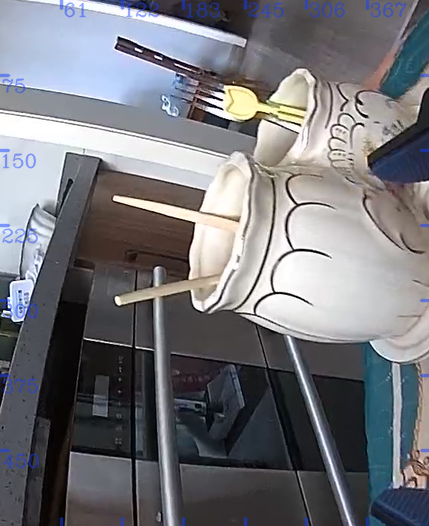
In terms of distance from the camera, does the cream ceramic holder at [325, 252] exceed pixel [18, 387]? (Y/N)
N.
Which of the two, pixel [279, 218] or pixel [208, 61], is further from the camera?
pixel [208, 61]
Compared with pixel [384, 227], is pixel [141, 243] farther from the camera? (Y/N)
Y.
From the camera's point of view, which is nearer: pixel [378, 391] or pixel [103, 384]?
pixel [378, 391]
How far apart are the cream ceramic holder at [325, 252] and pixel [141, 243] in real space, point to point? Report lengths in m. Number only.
0.738
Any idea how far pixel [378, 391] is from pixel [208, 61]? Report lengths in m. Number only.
3.697
